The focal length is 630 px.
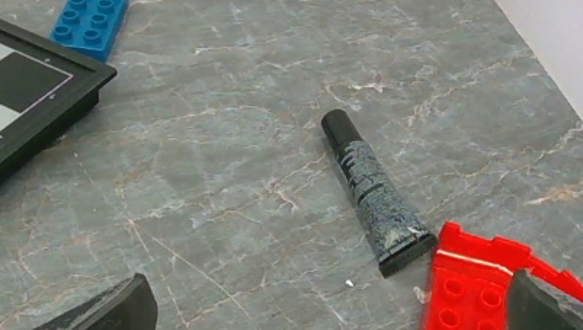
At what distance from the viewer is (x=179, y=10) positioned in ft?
1.358

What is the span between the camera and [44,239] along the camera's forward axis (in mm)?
277

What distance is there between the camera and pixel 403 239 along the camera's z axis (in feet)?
0.922

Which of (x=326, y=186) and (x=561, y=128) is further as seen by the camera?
(x=561, y=128)

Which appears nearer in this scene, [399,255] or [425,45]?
[399,255]

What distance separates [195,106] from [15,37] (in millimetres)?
97

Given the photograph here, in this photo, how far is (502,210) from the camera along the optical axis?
12.58 inches

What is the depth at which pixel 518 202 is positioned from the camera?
0.326m

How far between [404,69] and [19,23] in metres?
0.231

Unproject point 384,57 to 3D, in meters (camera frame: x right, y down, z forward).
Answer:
(0.060, -0.068, 0.405)

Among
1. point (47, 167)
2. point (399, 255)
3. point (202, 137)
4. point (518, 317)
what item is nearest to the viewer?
point (518, 317)

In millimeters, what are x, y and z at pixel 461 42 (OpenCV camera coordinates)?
(117, -83, 429)

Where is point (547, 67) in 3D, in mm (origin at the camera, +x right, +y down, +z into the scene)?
(203, -77, 492)

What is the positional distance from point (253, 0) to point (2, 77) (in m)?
0.177

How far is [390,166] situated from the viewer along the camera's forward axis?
0.334 meters

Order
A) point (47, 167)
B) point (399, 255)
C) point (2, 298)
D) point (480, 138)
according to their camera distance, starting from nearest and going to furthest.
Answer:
point (2, 298) < point (399, 255) < point (47, 167) < point (480, 138)

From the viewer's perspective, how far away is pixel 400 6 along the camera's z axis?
17.81 inches

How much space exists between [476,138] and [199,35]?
178 mm

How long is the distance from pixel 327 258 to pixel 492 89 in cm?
18.0

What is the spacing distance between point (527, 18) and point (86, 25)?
1.132ft

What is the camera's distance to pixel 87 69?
0.329m

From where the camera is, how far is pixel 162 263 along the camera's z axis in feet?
0.900

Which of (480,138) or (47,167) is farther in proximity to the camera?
(480,138)
